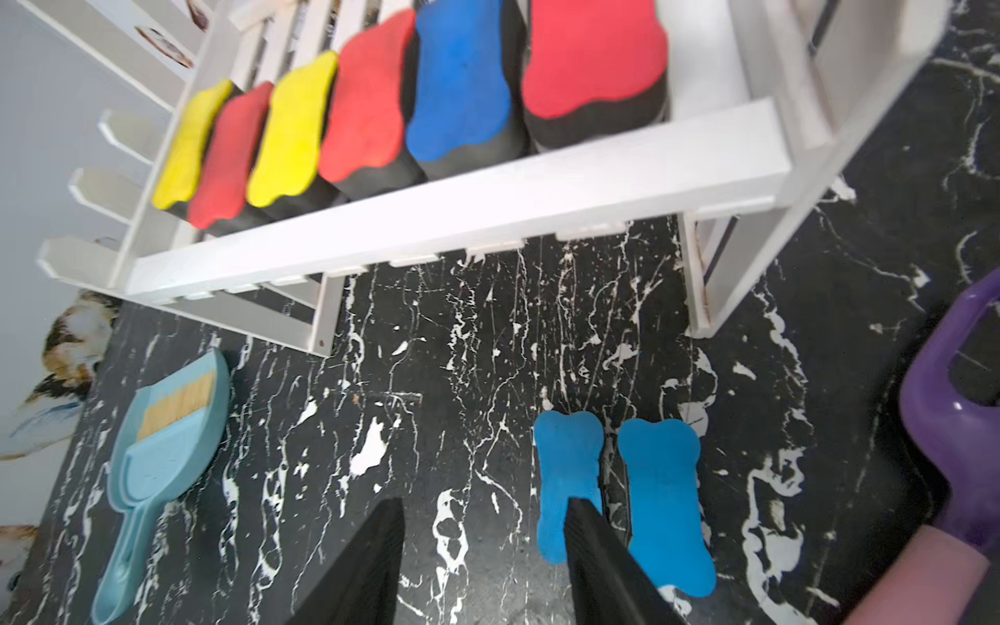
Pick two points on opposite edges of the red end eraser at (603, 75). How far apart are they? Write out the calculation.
Physical span ~ 3.8 cm
Edges: (523, 75), (666, 75)
Span in the image = 666 - 523 = 143 px
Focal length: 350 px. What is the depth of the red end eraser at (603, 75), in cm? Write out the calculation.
Distance = focal length * physical span / span in the image = 350 * 3.8 / 143 = 9.3 cm
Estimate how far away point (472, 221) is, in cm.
10.8
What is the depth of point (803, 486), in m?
0.166
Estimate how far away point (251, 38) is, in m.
0.241
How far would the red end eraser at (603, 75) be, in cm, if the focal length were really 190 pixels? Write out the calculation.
Distance = focal length * physical span / span in the image = 190 * 3.8 / 143 = 5.0 cm
